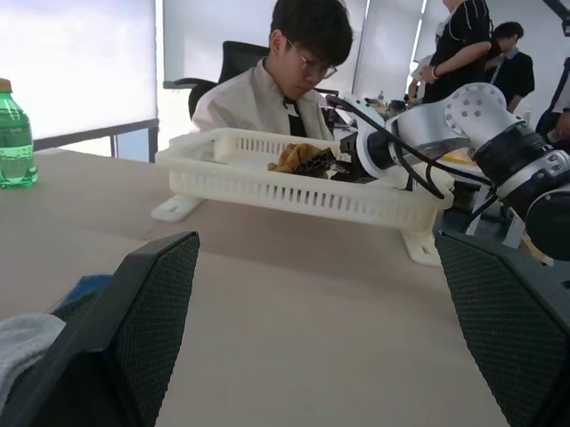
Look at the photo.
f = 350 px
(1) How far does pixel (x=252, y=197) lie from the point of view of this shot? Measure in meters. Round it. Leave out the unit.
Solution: 0.40
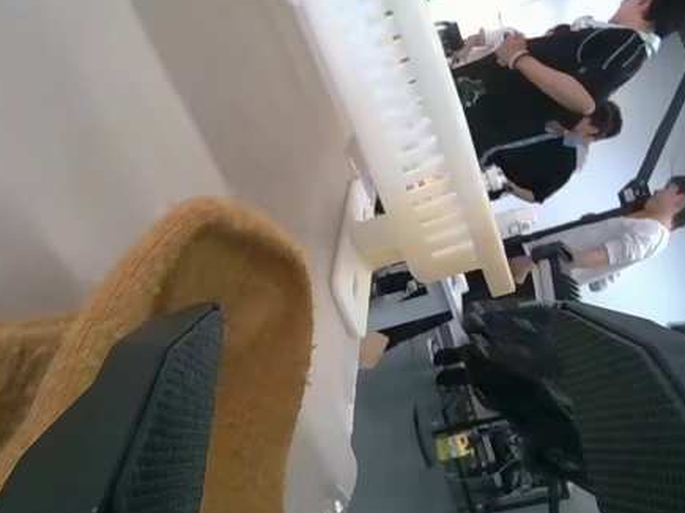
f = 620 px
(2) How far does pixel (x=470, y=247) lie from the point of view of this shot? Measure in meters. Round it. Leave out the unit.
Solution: 0.29
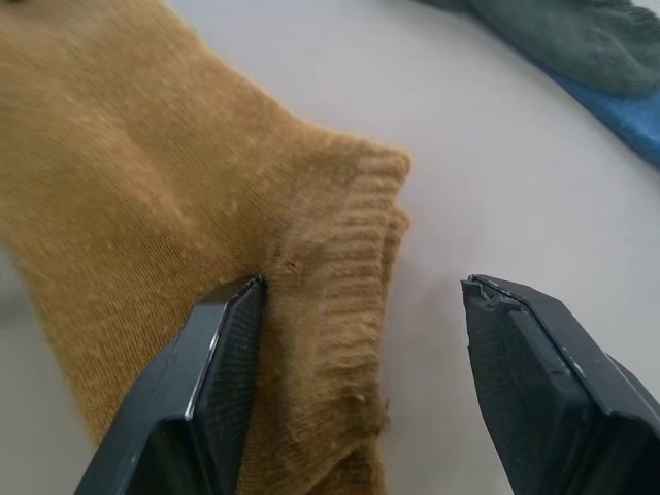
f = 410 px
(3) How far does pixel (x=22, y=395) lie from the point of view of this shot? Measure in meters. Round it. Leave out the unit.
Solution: 0.08
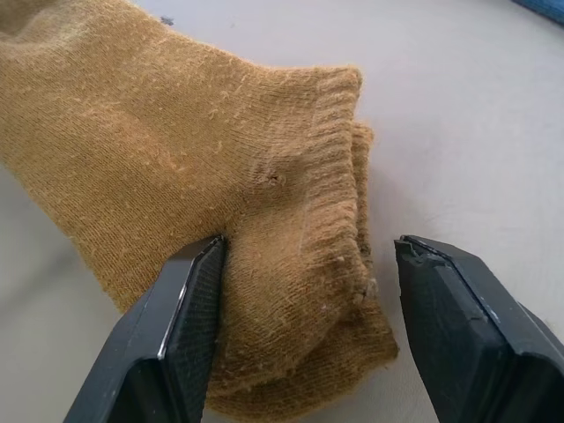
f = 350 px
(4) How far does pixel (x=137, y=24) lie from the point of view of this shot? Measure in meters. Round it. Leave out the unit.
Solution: 0.13
